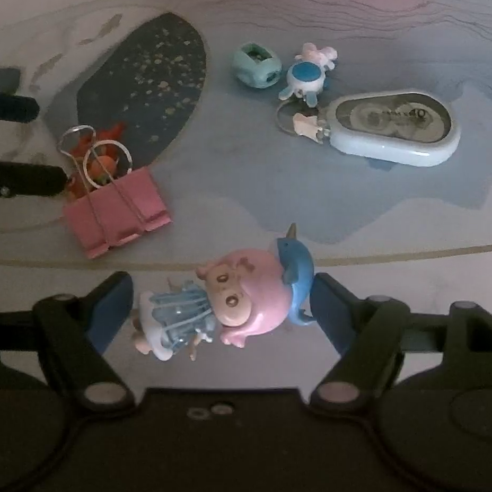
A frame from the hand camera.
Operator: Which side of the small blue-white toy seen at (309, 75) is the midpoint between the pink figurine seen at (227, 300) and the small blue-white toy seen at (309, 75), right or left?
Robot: left
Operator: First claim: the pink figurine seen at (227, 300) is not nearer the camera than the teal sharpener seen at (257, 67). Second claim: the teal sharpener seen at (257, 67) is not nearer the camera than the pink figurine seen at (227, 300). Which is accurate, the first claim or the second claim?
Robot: the second claim
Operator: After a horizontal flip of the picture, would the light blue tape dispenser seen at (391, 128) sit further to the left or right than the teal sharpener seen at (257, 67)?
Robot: left
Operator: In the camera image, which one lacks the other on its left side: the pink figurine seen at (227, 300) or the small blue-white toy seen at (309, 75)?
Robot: the pink figurine
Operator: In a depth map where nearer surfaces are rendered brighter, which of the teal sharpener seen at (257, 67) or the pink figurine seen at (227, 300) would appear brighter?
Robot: the pink figurine
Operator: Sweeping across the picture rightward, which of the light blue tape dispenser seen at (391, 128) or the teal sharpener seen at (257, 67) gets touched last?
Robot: the light blue tape dispenser
